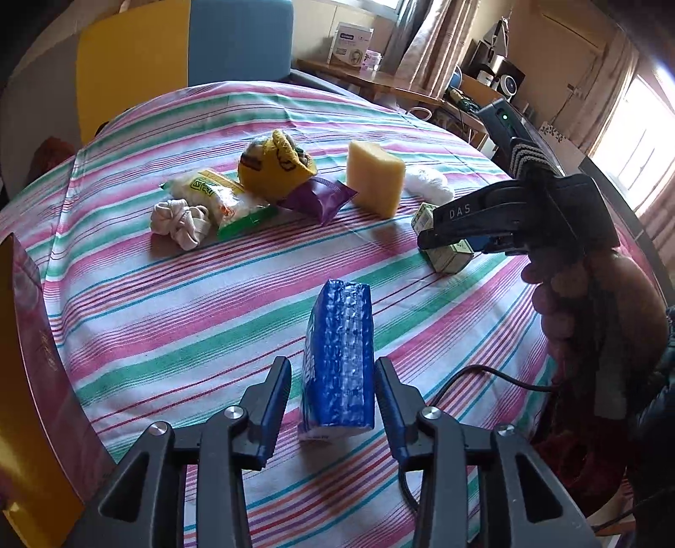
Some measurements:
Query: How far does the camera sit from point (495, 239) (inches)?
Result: 7.8
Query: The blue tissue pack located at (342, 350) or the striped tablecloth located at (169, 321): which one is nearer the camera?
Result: blue tissue pack
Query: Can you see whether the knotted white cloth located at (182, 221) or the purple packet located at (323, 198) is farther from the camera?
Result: purple packet
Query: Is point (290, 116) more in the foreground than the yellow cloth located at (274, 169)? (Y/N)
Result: N.
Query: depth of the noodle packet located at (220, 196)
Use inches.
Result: 7.3
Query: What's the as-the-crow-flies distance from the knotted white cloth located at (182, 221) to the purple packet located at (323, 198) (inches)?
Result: 4.6
